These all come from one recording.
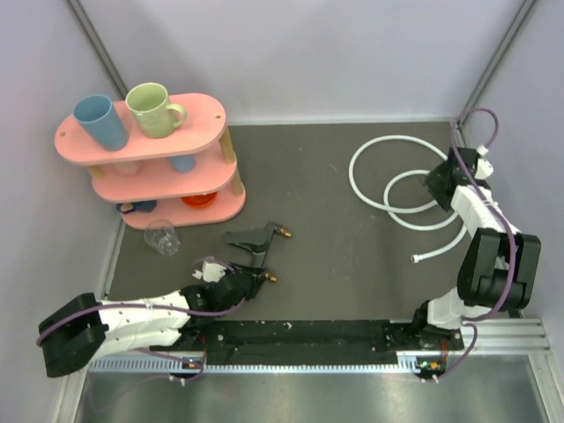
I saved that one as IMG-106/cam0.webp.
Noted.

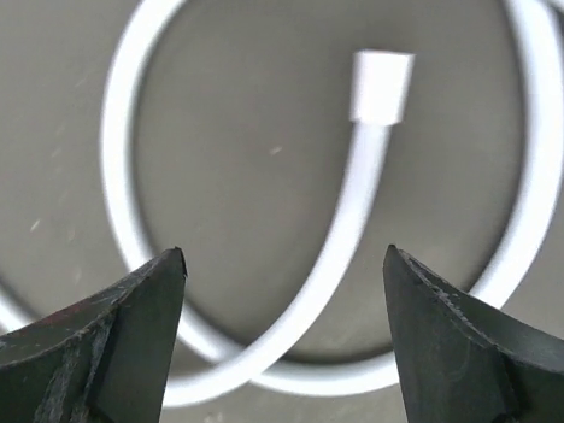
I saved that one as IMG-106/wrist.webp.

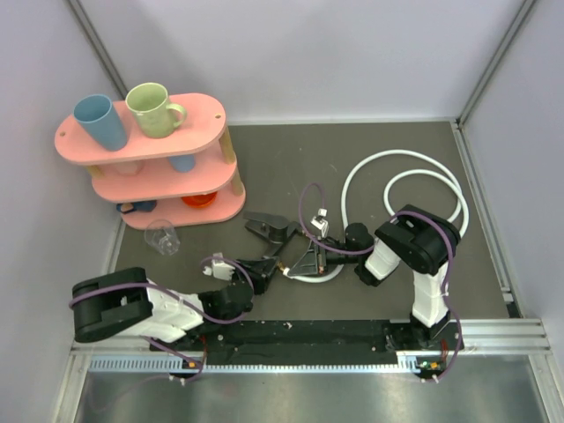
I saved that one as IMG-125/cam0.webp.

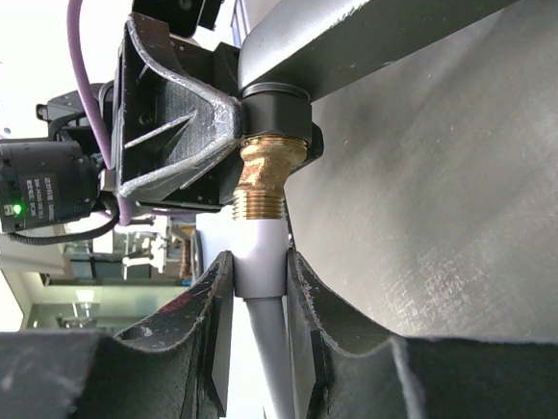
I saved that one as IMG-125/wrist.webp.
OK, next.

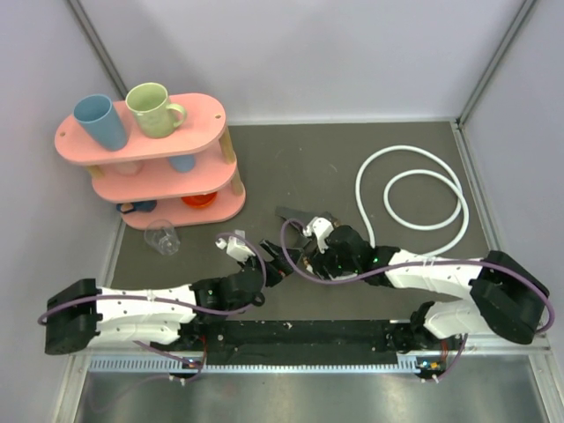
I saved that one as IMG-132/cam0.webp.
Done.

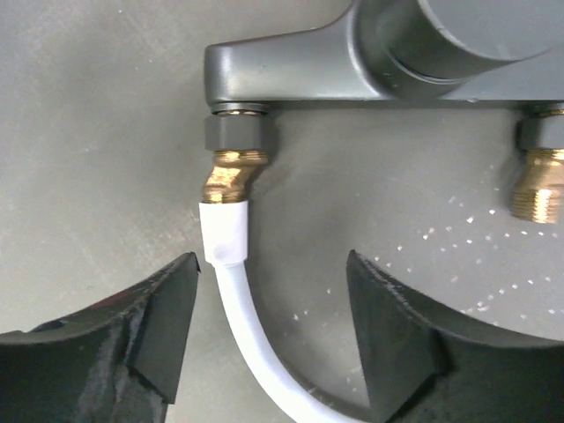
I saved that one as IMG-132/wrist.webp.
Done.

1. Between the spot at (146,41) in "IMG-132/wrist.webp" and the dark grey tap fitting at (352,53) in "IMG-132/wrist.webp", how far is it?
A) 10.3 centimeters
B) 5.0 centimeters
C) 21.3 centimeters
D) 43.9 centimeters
A) 10.3 centimeters
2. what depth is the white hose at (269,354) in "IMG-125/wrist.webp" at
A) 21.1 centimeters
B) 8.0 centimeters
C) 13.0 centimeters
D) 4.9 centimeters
C) 13.0 centimeters
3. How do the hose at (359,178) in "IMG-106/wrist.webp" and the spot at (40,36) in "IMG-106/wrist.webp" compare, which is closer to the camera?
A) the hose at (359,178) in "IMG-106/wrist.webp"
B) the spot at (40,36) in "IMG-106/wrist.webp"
A) the hose at (359,178) in "IMG-106/wrist.webp"
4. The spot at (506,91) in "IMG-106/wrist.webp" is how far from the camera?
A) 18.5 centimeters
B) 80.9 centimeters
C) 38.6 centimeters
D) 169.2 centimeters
A) 18.5 centimeters
